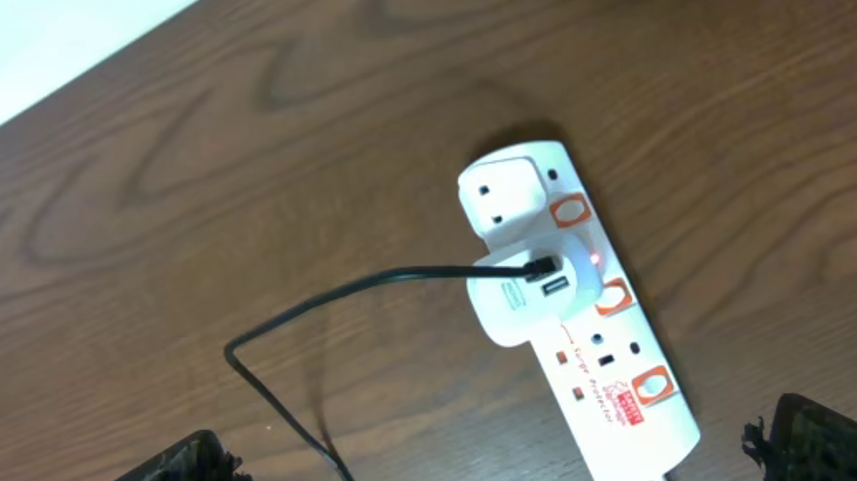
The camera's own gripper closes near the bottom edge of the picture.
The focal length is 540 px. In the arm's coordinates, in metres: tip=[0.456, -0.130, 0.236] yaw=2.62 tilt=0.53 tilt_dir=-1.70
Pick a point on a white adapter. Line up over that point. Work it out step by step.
White adapter: pixel (579, 321)
Going straight down, the gripper lands at: (561, 344)
Gap right in the image ≈ 0.010 m
Gap up in the image ≈ 0.014 m
Image right, in the arm's axes = (cos(yaw), sin(yaw)) = (cos(2.62), sin(2.62)) = (-0.867, 0.498)
Image up, in the arm's axes = (-sin(yaw), cos(yaw)) = (-0.498, -0.867)
Move = gap right × image right + gap up × image up = 0.010 × (-0.867, 0.498) + 0.014 × (-0.498, -0.867) = (-0.016, -0.007) m
Goal = tip + move = (0.456, -0.130) + (-0.016, -0.007) = (0.440, -0.137) m
Length of the move = √((-0.016)² + (-0.007)²) = 0.017 m
Lined up already (within 0.02 m)? 0.017 < 0.02, so yes
